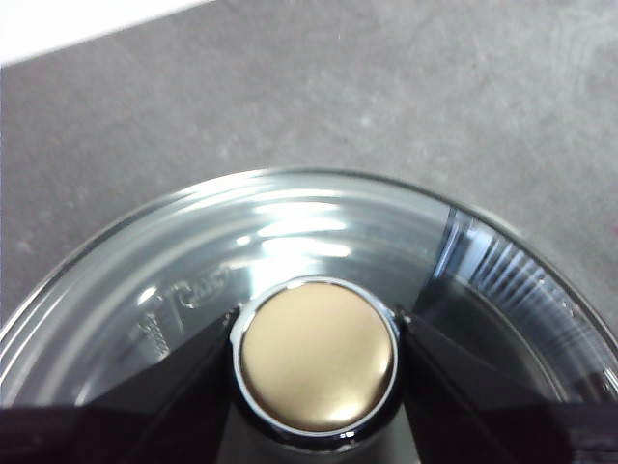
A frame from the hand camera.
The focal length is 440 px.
- range to point (560, 160): 0.466 metres
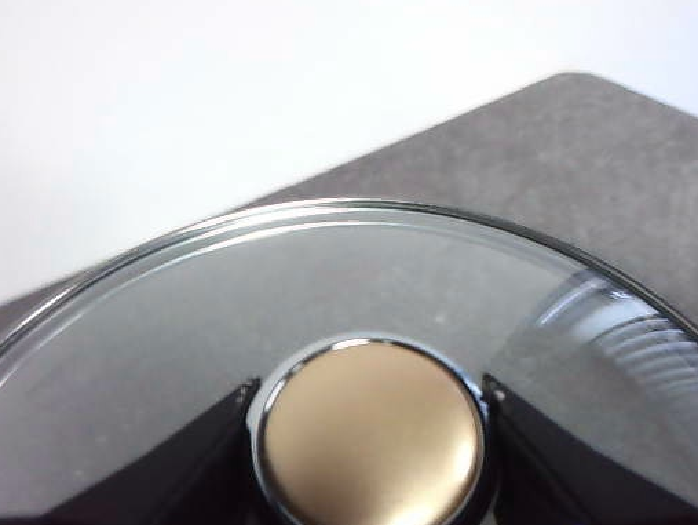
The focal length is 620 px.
- range to point (13, 126): 0.562 metres
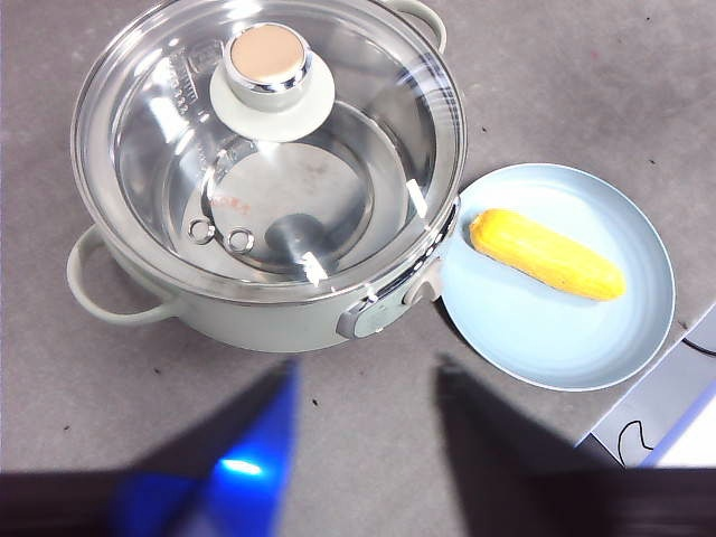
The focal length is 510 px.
- range to point (425, 328): 0.424 metres
